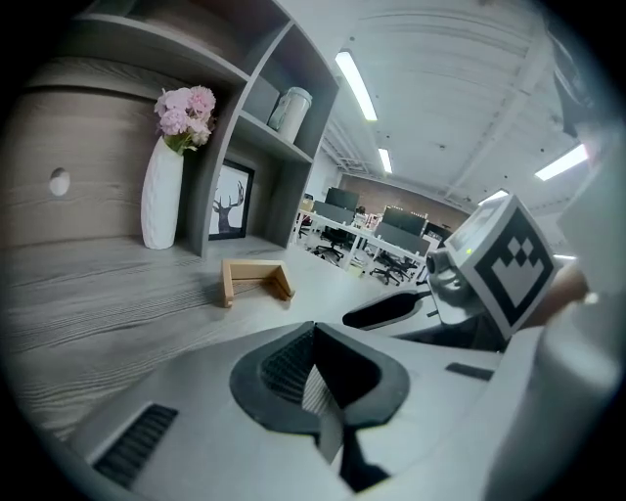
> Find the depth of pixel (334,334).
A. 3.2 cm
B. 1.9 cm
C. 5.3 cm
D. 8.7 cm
D
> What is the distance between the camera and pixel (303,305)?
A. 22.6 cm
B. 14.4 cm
A
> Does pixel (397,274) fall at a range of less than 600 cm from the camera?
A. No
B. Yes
B
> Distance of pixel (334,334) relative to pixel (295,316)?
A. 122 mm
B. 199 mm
A
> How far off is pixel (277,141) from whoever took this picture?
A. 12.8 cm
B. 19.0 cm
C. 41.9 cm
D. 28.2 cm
D
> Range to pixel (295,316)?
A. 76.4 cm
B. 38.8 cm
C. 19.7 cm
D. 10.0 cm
C
